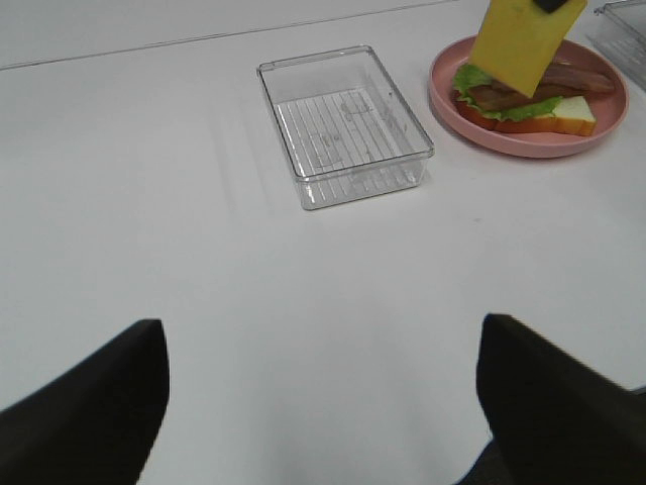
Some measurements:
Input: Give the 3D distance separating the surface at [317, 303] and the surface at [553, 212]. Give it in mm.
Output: 240 millimeters
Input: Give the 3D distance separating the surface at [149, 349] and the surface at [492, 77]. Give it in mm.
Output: 529 millimeters
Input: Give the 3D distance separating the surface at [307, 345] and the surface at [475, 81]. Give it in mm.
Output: 351 millimeters
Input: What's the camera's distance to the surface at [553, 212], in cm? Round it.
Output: 47 centimeters
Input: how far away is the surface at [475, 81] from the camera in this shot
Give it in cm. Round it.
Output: 55 centimeters
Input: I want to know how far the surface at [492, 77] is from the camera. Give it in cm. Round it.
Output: 55 centimeters
